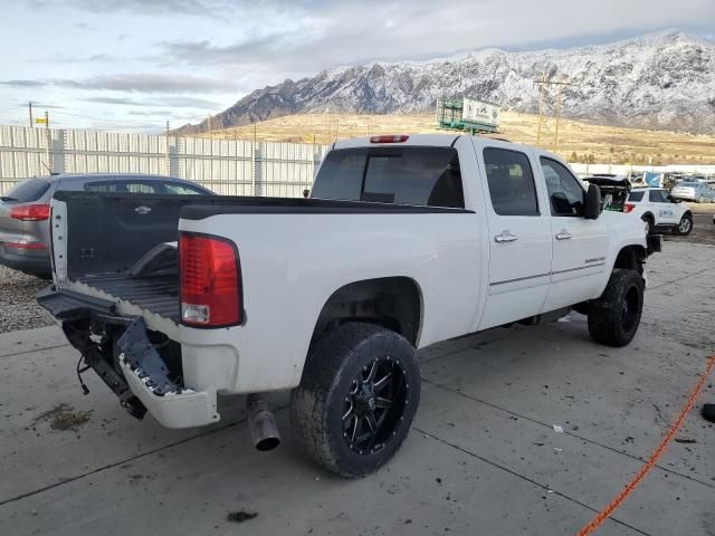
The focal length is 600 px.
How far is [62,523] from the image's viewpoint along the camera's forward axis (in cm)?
296

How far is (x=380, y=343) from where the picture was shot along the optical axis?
3305 millimetres

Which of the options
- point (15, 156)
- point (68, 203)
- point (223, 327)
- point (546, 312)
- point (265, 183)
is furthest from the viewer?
point (265, 183)

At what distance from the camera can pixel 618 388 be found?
16.5ft

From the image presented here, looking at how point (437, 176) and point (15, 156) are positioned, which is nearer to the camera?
point (437, 176)

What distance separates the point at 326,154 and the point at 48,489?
3217 mm

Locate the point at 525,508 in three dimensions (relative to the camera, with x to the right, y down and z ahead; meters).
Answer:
(0.89, 1.28, 3.18)

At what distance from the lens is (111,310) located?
3301 mm

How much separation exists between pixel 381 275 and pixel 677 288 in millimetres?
8506

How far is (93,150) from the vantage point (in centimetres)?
1727

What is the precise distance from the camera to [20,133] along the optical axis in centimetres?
1596

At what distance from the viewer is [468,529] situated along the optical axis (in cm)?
299

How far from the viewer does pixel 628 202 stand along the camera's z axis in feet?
61.1

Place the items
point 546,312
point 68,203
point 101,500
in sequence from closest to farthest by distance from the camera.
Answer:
point 101,500 < point 68,203 < point 546,312

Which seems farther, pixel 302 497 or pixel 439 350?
pixel 439 350

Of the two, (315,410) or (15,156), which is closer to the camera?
(315,410)

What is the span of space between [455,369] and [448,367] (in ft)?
0.20

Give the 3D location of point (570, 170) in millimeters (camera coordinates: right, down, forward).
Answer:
(1902, -874, 5355)

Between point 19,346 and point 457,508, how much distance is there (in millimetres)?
4374

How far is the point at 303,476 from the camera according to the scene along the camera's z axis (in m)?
3.45

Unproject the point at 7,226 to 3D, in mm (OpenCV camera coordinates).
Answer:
(-4219, -505, 7219)

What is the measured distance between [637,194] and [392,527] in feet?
61.5

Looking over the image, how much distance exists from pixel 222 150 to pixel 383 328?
1763 centimetres
